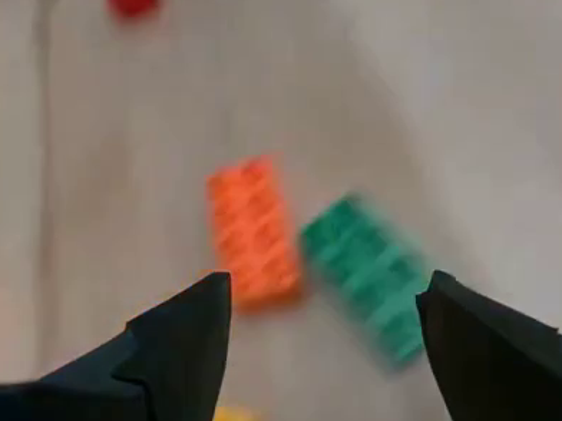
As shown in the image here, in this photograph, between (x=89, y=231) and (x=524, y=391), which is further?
(x=89, y=231)

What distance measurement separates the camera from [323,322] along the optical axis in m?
0.19

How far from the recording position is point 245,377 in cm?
18.6

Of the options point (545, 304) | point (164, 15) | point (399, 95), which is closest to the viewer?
point (545, 304)

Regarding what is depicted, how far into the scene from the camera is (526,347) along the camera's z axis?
0.224ft

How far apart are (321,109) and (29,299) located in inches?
6.87

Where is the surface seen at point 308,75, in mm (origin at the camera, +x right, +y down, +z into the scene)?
(15, -73, 251)

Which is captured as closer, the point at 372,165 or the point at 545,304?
the point at 545,304

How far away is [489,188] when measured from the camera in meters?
0.20

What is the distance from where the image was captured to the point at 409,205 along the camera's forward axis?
7.96 inches

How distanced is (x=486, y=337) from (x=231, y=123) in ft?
0.64

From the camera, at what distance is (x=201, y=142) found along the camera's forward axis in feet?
0.81

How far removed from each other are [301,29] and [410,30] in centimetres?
6.2

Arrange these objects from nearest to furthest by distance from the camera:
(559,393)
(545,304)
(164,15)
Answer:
1. (559,393)
2. (545,304)
3. (164,15)

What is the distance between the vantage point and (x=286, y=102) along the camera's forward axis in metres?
0.25

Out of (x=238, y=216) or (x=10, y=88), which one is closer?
(x=238, y=216)

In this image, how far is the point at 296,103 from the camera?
9.59 inches

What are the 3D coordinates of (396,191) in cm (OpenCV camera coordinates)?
(5.1, -0.9, 20.6)

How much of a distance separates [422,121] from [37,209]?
20.8 centimetres

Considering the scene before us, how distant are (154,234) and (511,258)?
0.16 meters

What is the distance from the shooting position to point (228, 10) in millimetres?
291

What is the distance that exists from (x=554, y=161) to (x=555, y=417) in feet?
0.53

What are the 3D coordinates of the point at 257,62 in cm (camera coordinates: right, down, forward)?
(-1.4, -8.5, 26.4)
